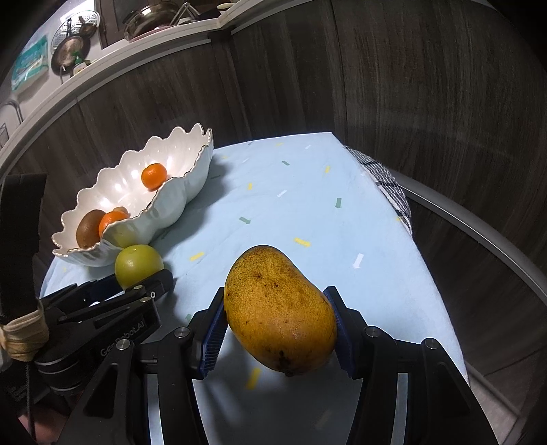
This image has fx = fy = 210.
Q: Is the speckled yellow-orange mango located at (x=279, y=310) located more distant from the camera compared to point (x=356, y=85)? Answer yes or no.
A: No
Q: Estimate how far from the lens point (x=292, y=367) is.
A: 7.5 cm from the camera.
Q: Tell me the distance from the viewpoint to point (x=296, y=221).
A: Somewhere near 19.2 cm.
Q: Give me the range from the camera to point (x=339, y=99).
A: Maybe 30.1 cm.
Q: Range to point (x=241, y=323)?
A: About 8.7 cm from the camera.
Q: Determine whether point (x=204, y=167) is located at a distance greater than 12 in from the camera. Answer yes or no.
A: No
